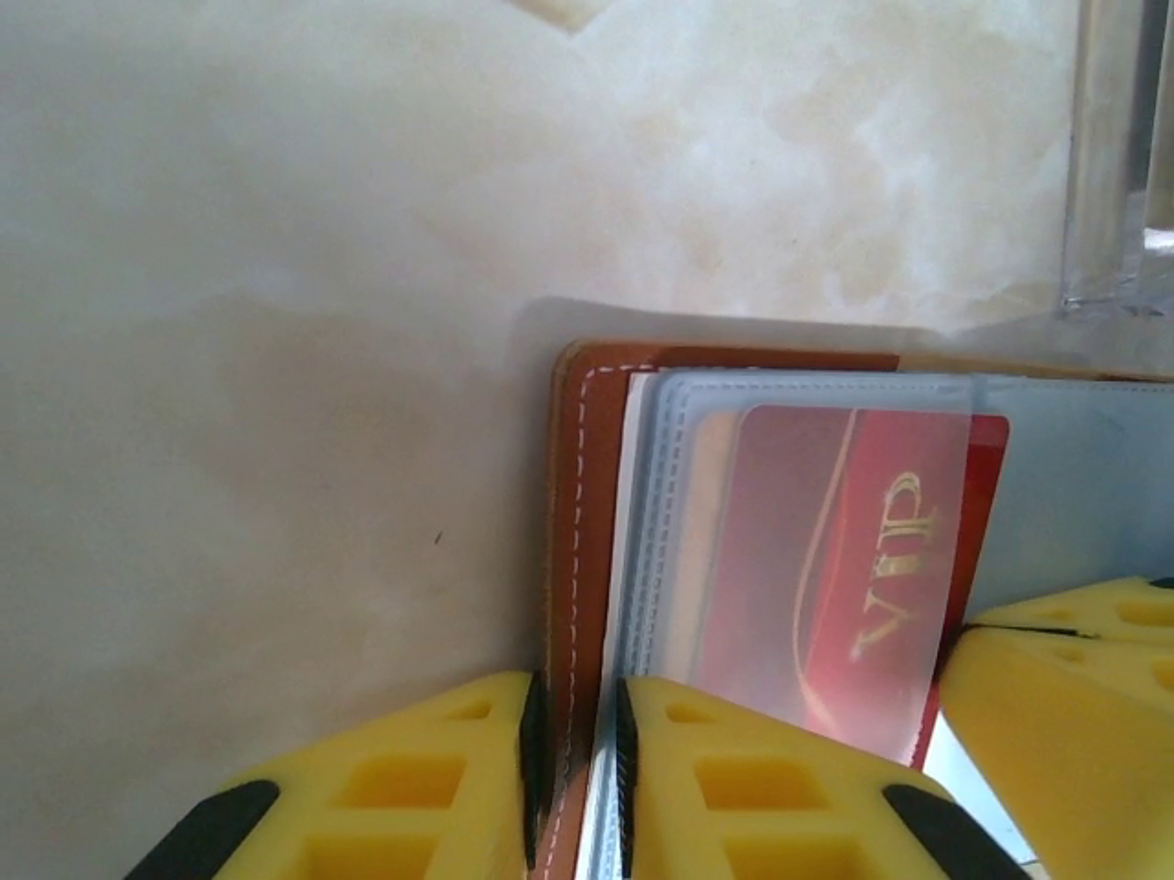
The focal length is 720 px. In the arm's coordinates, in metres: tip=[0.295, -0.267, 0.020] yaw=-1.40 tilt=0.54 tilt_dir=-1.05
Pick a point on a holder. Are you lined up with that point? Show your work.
Holder: pixel (584, 477)
Where the gripper would land: (581, 709)
Error right in the image ≈ 0.000 m
Error up in the image ≈ 0.033 m
Image right, in the arm's axes = (cos(yaw), sin(yaw)) = (cos(-1.40), sin(-1.40)) = (0.170, -0.985)
Image up, in the arm's axes = (-sin(yaw), cos(yaw)) = (0.985, 0.170)
Move = error right × image right + error up × image up = 0.000 × (0.170, -0.985) + 0.033 × (0.985, 0.170) = (0.033, 0.006) m
New position = tip + move = (0.295, -0.267) + (0.033, 0.006) = (0.328, -0.261) m
Length of the move = √(0.033² + 0.006²) = 0.034 m
Lined up (within 0.02 m)? 0.034 ≥ 0.02, so no
